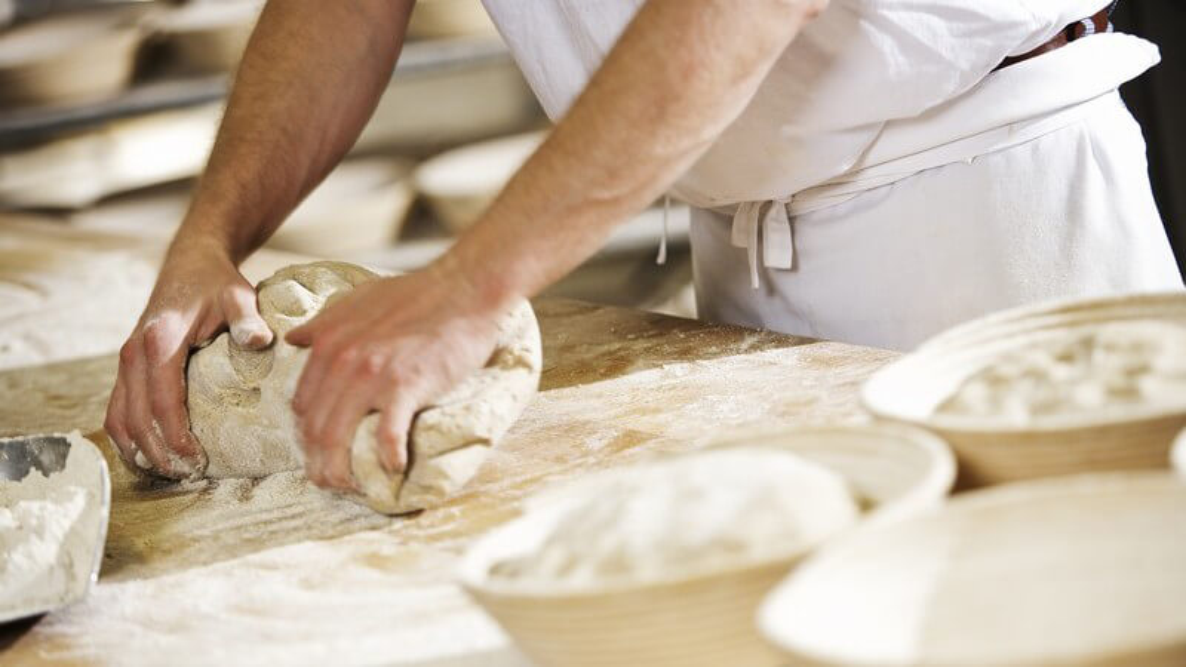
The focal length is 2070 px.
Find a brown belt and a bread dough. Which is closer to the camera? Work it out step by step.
Brown belt: pixel (1065, 37), depth: about 176.0 cm
Bread dough: pixel (682, 519), depth: about 110.8 cm
Compare the depths: 110.8 < 176.0
Closer to the camera: bread dough
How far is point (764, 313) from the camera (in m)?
1.967
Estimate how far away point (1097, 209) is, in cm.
174.9
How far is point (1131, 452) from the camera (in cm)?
112.0
